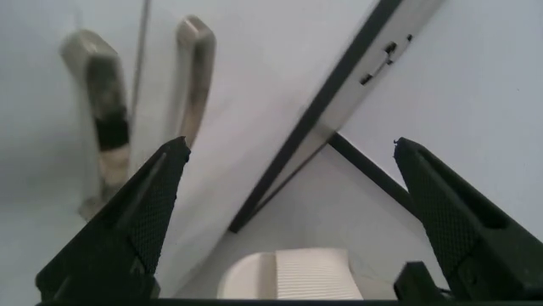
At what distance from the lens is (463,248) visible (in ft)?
0.27
